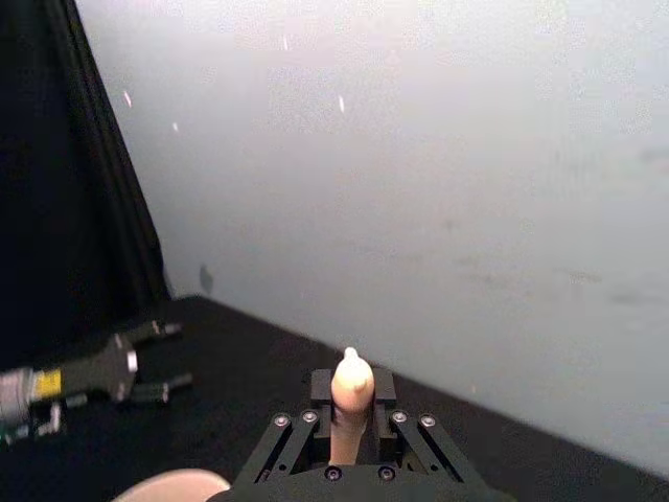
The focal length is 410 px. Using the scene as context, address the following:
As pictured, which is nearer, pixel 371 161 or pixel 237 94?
pixel 371 161

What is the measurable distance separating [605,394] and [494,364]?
10.6 cm

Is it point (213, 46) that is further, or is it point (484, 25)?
point (213, 46)

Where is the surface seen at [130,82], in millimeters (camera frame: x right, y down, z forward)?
(-419, -351, 846)

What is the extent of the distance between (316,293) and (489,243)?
30.7 centimetres

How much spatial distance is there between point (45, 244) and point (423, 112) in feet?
2.871

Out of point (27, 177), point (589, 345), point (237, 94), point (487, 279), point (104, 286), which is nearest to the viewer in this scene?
point (589, 345)

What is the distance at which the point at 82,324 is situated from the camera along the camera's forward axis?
0.956 metres

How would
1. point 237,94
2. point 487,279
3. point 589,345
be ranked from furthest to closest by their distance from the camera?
point 237,94, point 487,279, point 589,345

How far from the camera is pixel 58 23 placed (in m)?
0.876

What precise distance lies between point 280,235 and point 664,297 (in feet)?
1.598

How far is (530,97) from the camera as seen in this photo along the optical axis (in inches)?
13.44

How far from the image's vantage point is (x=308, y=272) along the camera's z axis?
641 mm

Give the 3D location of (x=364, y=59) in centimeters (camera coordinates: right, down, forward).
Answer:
(3.4, -20.7, 44.1)

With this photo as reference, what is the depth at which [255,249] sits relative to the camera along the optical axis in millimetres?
728

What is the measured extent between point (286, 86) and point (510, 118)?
29.7 centimetres

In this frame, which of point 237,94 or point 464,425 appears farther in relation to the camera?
point 237,94

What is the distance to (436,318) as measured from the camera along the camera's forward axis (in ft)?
1.621

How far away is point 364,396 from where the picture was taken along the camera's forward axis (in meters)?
0.145

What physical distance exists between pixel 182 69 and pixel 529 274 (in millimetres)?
630

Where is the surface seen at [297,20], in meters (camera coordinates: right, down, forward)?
(-0.042, -0.275, 0.487)

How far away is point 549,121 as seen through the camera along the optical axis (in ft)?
1.107

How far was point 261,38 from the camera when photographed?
21.19 inches
